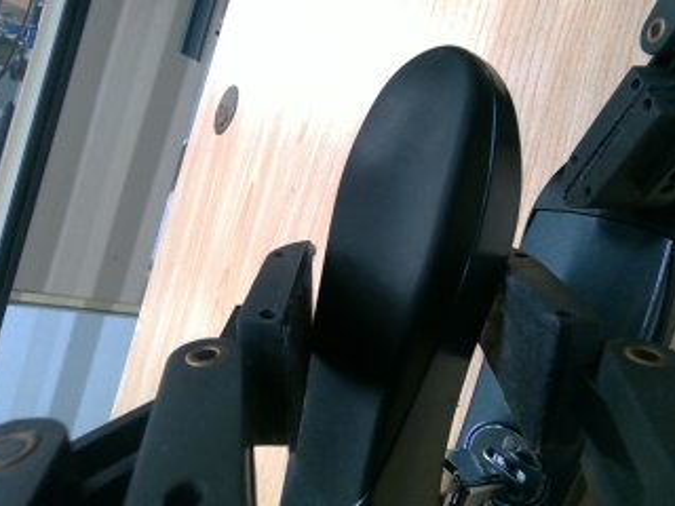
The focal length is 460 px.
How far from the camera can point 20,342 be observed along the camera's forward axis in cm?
124.7

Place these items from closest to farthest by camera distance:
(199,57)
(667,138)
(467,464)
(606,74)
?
(667,138)
(467,464)
(606,74)
(199,57)

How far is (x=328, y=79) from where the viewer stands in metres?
0.310

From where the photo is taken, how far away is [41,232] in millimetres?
1265

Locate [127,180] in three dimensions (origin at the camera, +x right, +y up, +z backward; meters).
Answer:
(-0.635, 0.221, -1.399)

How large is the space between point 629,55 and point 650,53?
0.217 ft

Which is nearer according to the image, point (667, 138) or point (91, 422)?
point (667, 138)

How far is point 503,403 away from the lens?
0.501 ft

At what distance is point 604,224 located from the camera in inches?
5.52

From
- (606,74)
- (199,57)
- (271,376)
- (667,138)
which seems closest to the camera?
(271,376)

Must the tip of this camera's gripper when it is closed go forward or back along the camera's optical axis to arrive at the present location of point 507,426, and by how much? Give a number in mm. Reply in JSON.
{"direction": "forward", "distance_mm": 36}

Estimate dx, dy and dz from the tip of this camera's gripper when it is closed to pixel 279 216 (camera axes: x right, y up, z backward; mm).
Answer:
(-53, 33, -212)

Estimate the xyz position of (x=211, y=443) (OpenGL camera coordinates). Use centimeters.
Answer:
(-1.4, -2.2, -5.3)

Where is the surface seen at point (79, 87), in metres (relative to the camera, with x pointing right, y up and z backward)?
(-0.712, 0.457, -1.273)

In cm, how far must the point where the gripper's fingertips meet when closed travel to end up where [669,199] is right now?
8.1

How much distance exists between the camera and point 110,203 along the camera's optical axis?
1375mm

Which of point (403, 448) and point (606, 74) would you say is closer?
point (403, 448)

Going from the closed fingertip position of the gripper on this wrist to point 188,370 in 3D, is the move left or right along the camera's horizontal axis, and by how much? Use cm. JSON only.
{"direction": "left", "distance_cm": 3.4}

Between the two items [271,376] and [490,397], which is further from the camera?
[490,397]

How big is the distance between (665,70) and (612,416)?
89 millimetres

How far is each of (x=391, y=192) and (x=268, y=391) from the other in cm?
3.9

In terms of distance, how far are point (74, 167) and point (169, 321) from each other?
1.074 metres

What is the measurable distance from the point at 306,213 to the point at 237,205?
0.343 feet

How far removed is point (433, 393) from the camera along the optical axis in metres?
0.079

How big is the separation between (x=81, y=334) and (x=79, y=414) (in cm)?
25.0

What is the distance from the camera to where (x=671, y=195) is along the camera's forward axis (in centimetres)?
11.8

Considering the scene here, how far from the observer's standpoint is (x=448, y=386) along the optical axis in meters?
0.082
